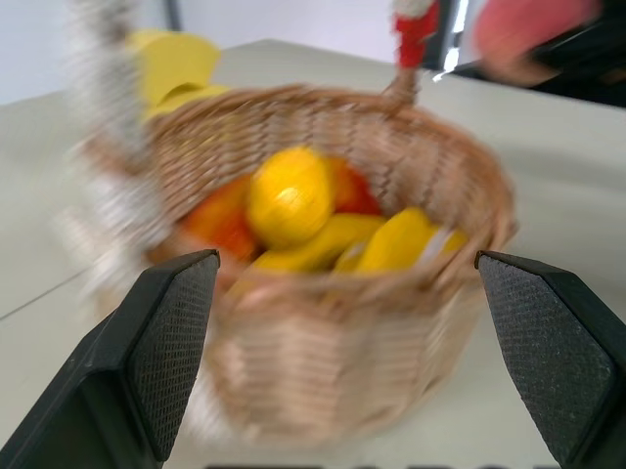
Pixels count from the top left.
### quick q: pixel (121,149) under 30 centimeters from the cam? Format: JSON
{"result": true}

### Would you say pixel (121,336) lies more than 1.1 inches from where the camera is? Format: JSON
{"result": true}

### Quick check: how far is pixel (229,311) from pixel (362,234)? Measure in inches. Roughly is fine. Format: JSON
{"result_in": 5}

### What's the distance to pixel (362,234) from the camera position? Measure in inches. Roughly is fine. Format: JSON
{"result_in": 10}

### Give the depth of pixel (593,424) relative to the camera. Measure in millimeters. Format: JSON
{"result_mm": 62}

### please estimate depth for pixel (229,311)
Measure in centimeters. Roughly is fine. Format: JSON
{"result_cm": 13}

